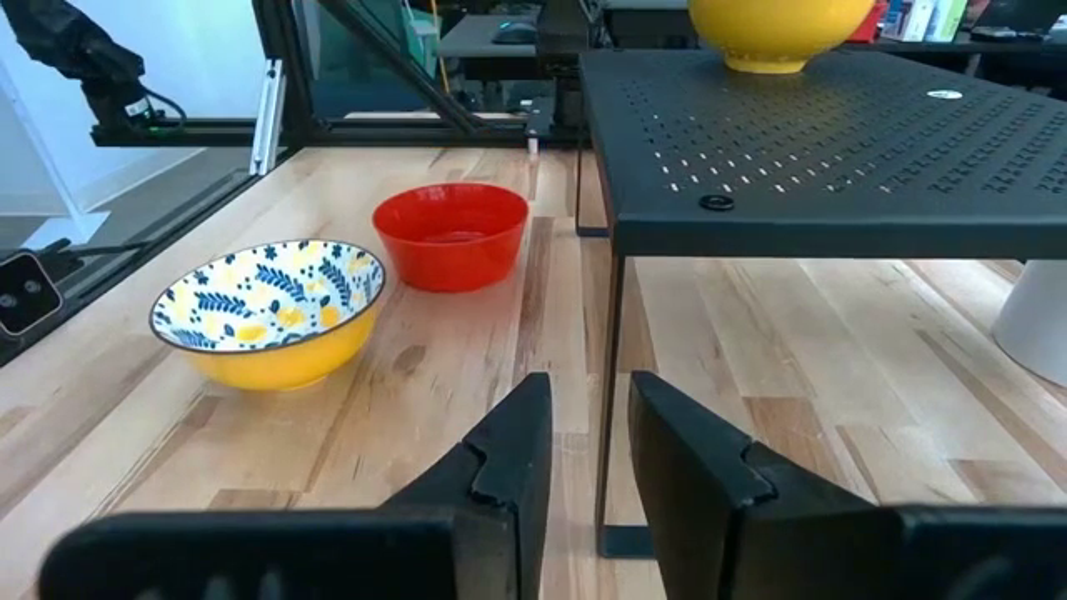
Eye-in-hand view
> To tow the yellow bowl @ (769, 34) closer to the centre of the photo, which side of it should the rope be tied to, right or left?
left
> Is the right half of the image free of the part of the yellow bowl @ (769, 34)?
no
